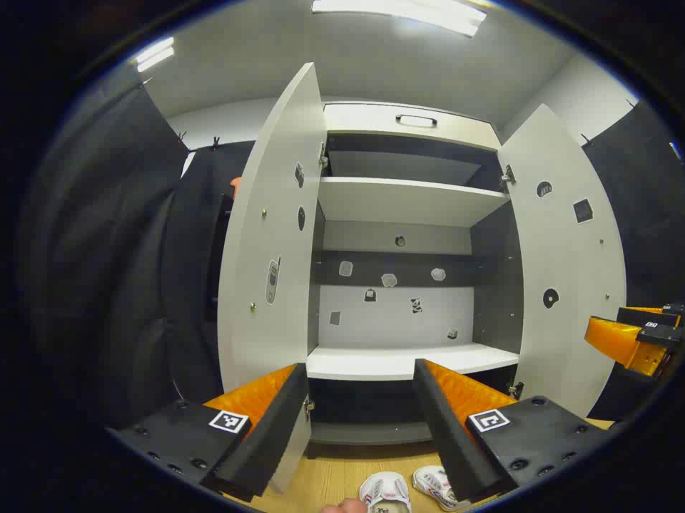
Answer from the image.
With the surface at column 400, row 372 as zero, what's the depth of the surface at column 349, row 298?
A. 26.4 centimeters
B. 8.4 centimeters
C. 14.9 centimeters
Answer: A
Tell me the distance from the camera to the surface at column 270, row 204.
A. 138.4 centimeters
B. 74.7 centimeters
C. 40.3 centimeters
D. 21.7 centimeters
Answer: D
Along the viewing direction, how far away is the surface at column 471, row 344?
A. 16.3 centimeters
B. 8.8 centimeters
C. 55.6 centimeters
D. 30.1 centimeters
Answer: C
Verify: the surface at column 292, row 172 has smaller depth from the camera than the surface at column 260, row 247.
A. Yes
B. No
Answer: B
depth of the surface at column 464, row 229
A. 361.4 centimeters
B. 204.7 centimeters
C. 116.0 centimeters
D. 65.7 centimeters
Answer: D
